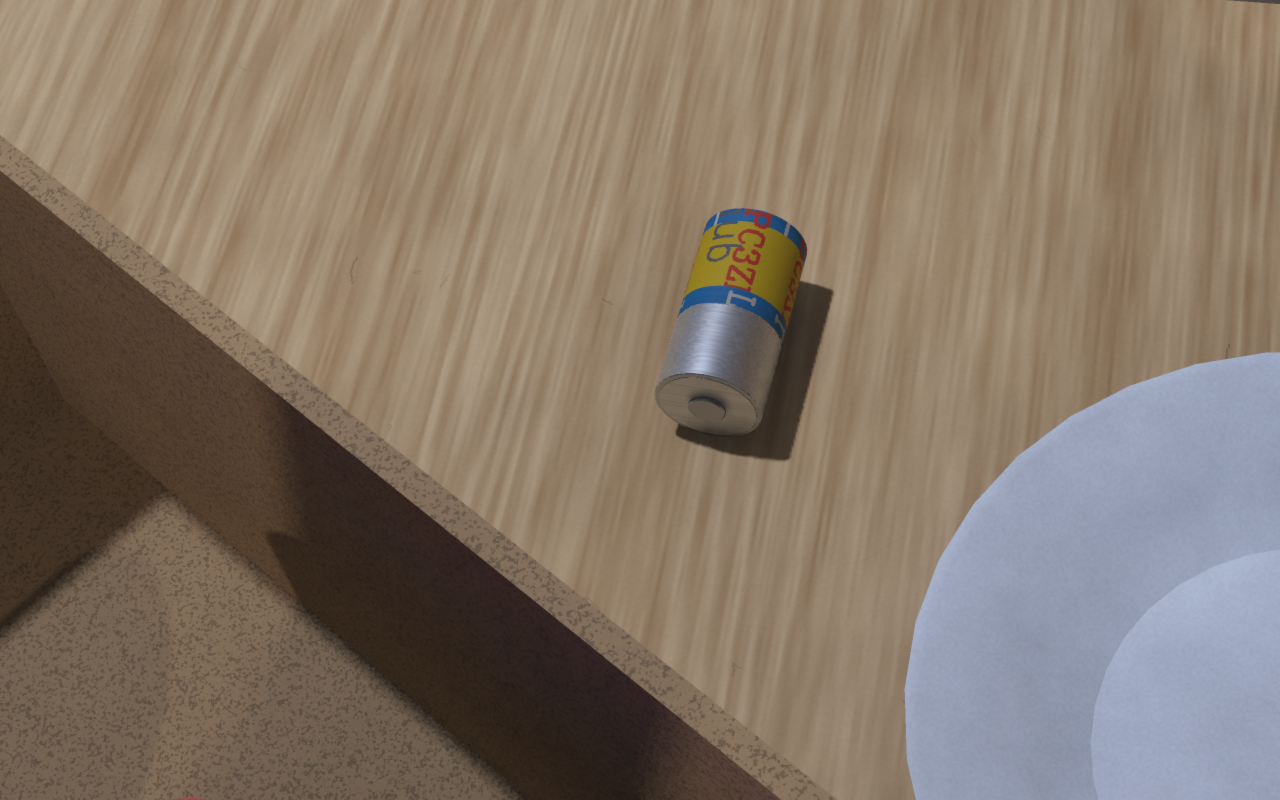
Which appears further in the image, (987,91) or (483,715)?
(987,91)

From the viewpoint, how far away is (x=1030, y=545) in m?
0.49

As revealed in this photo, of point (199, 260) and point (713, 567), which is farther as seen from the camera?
point (199, 260)

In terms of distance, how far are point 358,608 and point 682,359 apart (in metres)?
0.10

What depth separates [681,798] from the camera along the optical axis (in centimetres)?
39.2

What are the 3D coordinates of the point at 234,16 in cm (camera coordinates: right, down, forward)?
(-11.4, -10.8, 62.5)

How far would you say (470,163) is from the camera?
23.11 inches

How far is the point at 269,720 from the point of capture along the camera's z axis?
497mm

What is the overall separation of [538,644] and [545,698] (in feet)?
0.08

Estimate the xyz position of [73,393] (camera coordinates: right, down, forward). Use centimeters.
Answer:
(-13.7, -0.2, 53.8)

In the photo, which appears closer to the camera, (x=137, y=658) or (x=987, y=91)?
(x=137, y=658)

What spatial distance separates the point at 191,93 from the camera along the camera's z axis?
0.61m

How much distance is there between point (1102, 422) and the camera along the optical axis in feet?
1.64

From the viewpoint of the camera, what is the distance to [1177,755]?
0.47m

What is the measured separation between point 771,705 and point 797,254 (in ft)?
0.37

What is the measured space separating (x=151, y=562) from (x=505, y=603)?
163mm

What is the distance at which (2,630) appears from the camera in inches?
20.33
